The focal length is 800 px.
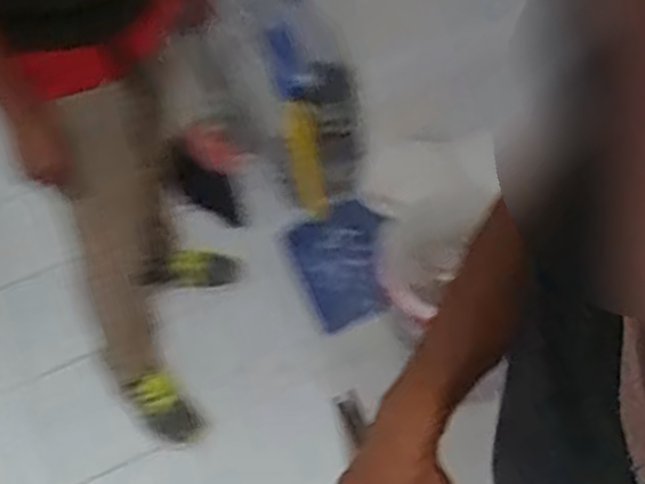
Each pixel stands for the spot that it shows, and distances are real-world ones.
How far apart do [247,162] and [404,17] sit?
0.528 m

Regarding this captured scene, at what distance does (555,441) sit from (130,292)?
144.8 cm

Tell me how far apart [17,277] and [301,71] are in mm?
827

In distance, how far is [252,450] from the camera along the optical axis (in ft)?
5.504

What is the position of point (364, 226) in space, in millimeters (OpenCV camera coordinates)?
(99, -36, 1882)

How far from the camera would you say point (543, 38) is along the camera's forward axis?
2.085 m

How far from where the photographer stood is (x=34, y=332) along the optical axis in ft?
6.610

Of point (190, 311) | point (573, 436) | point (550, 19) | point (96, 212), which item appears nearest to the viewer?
point (573, 436)

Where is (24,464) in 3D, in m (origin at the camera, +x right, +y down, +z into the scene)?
(-0.640, 0.477, 1.720)

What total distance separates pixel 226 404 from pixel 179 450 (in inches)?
5.25

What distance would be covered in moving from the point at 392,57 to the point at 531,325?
133.1cm

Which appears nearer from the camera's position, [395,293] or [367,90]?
[395,293]

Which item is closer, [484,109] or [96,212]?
[96,212]

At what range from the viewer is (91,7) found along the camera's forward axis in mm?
1245

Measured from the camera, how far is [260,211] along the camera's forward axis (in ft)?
6.571

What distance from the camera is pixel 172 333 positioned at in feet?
5.693

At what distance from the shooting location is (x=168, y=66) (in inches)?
63.78

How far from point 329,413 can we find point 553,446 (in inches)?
53.78

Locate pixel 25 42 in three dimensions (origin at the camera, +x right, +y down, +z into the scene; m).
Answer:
(-0.461, -0.309, 1.243)

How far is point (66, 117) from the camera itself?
1.212 meters

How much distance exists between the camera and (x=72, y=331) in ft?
6.805

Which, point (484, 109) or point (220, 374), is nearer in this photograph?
point (220, 374)

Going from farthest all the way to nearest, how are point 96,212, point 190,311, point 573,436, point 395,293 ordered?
point 190,311 > point 96,212 > point 395,293 > point 573,436
